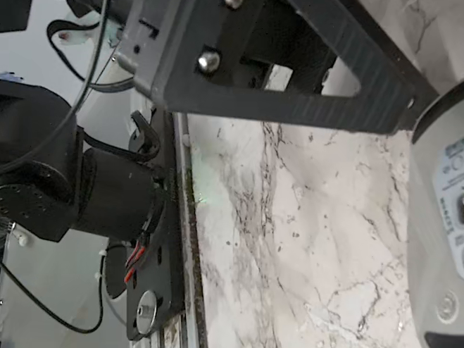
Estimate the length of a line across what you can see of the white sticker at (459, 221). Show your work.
Actual span ≈ 4.3 cm
Opposite edges: (459, 275), (460, 138)
Span in pixels = √((460 - 459)² + (275 - 138)²) = 137 px
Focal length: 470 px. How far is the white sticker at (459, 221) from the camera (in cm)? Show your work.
Distance from the camera = focal length · actual span / span in pixels = 470 · 4.3 / 137 = 14.8 cm
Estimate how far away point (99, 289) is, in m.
0.449
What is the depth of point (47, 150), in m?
0.317
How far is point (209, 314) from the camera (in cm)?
31.8
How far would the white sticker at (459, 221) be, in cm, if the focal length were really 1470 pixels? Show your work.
Distance from the camera = focal length · actual span / span in pixels = 1470 · 4.3 / 137 = 46.1 cm
